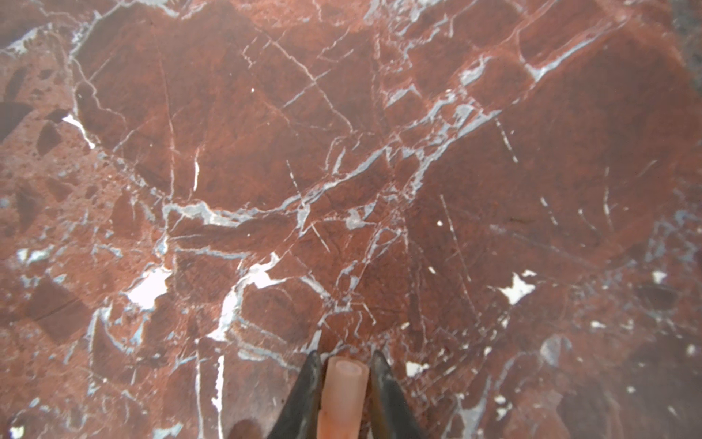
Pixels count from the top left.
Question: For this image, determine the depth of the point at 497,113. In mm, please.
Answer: Somewhere near 110mm.

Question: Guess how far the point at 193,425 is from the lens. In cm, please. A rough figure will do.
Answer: Depth: 10cm.

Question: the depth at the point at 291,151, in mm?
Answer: 117mm from the camera.

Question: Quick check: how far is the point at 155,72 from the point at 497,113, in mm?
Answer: Close to 173mm.

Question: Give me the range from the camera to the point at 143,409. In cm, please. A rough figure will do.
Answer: 10cm or so.

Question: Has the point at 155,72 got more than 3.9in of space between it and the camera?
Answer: yes

